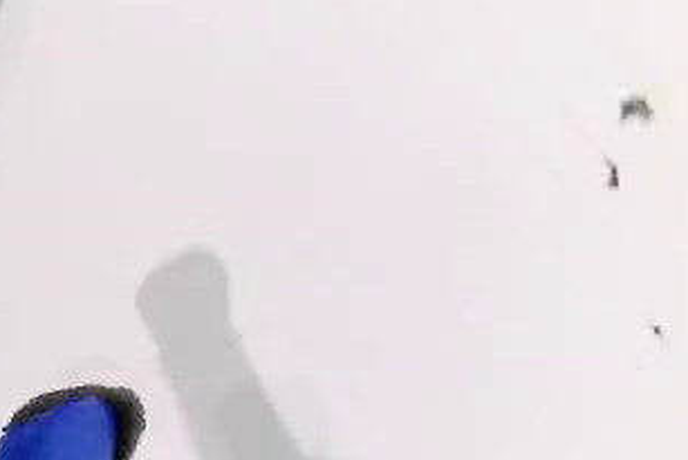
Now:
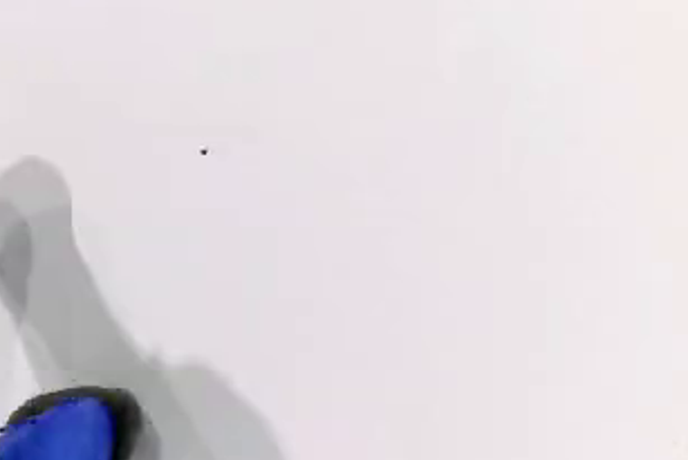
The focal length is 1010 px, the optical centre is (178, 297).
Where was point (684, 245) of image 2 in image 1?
[594, 436]
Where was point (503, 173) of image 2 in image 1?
[457, 372]
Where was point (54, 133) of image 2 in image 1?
[109, 318]
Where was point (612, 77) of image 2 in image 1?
[537, 302]
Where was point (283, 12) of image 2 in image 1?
[290, 236]
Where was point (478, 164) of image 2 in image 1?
[438, 363]
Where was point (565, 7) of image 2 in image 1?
[501, 248]
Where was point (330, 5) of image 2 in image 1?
[326, 233]
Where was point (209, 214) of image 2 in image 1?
[230, 391]
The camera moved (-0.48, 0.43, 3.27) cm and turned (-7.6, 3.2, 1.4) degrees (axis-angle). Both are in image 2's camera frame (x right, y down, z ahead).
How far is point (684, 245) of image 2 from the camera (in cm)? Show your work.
In image 1: (594, 436)
Lens distortion: small
Corrected for the turn = (594, 436) rotated by (7.6, -3.2, -1.4) degrees = (528, 290)
Parallax in x = 528 - 684 = -156 px
Pixels from centre = 528 - 178 = 350 px
Depth = (focal length · move right - pixels from centre · move ahead) / parallax = (1010 · (-0.48) - 350 · 3.27) / (-156) = (-484.8 - 1144.5) / (-156) = -1629.3 / (-156) = 10.4 cm
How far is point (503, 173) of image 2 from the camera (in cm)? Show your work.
In image 1: (457, 372)
Lens distortion: small
Corrected for the turn = (457, 372) rotated by (7.6, -3.2, -1.4) degrees = (397, 232)
Parallax in x = 397 - 503 = -106 px
Pixels from centre = 397 - 178 = 219 px
Depth = (focal length · move right - pixels from centre · move ahead) / parallax = (1010 · (-0.48) - 219 · 3.27) / (-106) = (-484.8 - 716.13) / (-106) = -1200.93 / (-106) = 11.3 cm
